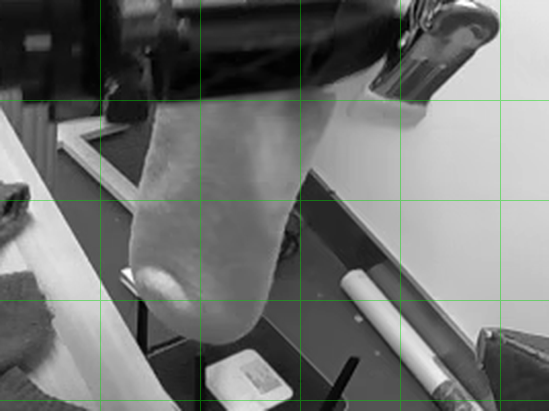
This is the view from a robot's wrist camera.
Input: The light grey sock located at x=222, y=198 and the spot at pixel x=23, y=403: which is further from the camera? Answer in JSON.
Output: {"value": "spot at pixel x=23, y=403"}
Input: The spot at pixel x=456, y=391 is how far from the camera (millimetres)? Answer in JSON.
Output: {"value_mm": 1202}
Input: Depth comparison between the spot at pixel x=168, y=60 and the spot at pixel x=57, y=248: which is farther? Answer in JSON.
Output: {"value": "spot at pixel x=57, y=248"}
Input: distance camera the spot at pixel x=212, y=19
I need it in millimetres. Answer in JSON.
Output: {"value_mm": 200}
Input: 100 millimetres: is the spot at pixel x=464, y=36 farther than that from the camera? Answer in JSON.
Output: {"value": true}
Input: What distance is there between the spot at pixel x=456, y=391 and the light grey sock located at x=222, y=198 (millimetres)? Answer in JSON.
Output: {"value_mm": 1010}
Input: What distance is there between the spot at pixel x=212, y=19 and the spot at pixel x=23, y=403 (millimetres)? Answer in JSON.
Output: {"value_mm": 211}
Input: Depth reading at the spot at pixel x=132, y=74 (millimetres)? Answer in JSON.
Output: {"value_mm": 198}
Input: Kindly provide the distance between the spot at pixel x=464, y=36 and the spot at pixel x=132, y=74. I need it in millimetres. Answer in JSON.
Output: {"value_mm": 86}
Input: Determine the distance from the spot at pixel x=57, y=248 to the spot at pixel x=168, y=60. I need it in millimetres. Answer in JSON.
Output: {"value_mm": 265}
